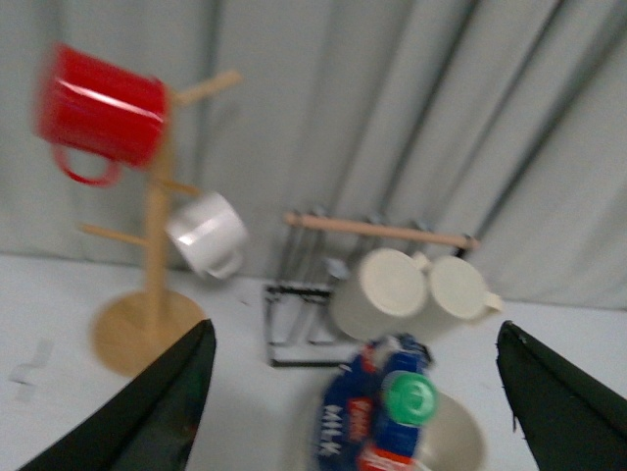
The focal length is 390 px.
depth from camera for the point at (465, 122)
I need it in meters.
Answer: 0.434 meters from the camera.
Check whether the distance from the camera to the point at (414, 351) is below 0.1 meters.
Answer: nope
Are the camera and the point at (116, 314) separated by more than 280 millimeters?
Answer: yep
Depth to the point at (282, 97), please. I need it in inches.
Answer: Approximately 15.1 inches.
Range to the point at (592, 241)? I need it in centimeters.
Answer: About 59.9 centimeters.
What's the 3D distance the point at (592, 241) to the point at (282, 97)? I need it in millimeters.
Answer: That's roughly 528 millimeters.
